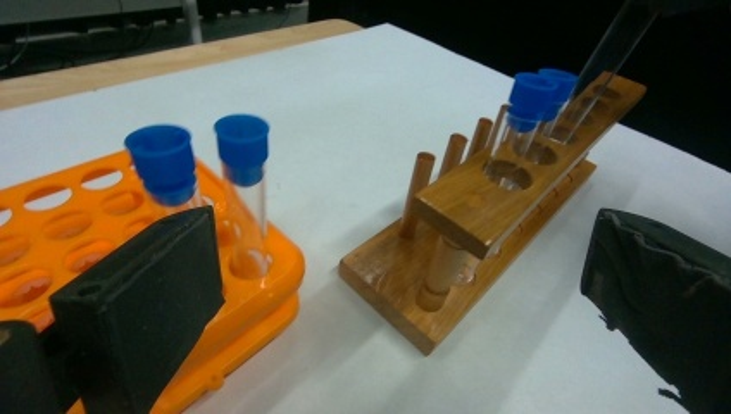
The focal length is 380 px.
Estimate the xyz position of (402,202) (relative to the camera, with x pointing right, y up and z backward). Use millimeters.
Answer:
(27, 4, -275)

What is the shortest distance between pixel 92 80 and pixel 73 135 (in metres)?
0.135

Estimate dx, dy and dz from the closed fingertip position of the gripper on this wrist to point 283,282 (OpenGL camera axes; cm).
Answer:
(-4.3, -2.3, -4.2)

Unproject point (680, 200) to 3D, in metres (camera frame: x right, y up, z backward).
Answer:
(0.279, 0.006, -0.329)

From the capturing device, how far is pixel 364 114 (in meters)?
0.360

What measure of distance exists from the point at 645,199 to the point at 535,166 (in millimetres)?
223

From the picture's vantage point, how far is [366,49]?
1.576 ft

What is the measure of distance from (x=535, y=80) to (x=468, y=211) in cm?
5.8

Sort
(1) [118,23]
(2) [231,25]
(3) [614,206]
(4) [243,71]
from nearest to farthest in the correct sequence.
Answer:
(3) [614,206]
(4) [243,71]
(1) [118,23]
(2) [231,25]

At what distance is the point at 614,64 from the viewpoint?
6.89 inches

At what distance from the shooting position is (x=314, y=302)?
20.4 centimetres

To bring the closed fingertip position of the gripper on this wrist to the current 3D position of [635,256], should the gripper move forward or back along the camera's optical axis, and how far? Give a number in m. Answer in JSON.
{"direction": "back", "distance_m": 0.044}

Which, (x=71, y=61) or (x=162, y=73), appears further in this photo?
(x=71, y=61)

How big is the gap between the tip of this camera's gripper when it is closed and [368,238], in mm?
131

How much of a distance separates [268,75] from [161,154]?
0.324 m

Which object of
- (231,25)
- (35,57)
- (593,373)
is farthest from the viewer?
(231,25)

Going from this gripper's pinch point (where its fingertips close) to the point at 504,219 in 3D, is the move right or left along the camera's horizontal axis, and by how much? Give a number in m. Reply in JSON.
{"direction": "right", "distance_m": 0.044}

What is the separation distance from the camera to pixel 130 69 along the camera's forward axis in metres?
0.399

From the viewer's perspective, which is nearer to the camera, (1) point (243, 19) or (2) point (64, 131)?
(2) point (64, 131)

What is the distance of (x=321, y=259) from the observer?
0.226 m

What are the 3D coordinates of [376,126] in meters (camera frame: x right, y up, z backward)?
(0.010, 0.075, -0.346)

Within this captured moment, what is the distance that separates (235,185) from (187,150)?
0.024m

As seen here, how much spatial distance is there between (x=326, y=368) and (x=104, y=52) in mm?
2027

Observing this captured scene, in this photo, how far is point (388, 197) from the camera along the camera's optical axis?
0.277 m

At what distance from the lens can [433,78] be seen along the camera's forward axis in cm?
44.2

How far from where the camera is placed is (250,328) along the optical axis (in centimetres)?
15.5

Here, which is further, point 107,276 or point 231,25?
point 231,25
